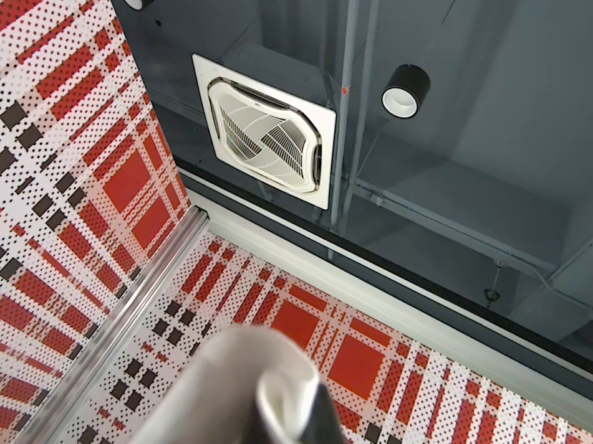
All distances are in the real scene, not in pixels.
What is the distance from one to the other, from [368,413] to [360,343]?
0.09 m

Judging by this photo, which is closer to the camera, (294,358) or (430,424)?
(294,358)

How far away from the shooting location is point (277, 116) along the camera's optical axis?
93.88 inches

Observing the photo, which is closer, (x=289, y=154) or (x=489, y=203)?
(x=289, y=154)

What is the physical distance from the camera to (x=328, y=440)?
0.262 ft

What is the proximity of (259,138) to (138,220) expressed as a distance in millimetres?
2008

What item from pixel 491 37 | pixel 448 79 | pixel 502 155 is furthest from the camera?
pixel 502 155

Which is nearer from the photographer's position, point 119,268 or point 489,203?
point 119,268

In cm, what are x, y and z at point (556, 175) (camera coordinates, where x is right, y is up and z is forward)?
(168.5, 29.4, 274.2)

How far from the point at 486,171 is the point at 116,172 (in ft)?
9.52

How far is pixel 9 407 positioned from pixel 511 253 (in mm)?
2875

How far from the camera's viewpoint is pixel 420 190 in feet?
9.88

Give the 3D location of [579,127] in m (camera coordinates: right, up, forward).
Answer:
(1.636, 0.523, 2.415)

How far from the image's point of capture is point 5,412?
57.6 cm

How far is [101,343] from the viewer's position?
2.257 ft

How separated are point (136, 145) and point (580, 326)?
10.485ft

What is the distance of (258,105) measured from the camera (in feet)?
7.83

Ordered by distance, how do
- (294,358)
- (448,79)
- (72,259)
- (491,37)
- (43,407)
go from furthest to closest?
(448,79) → (491,37) → (43,407) → (72,259) → (294,358)

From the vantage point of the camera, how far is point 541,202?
115.78 inches

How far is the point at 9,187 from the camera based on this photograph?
16.86 inches

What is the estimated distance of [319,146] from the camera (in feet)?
7.90

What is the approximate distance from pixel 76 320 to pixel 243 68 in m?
1.97

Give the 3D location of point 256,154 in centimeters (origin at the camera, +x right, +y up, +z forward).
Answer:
(-26.2, 42.9, 275.8)
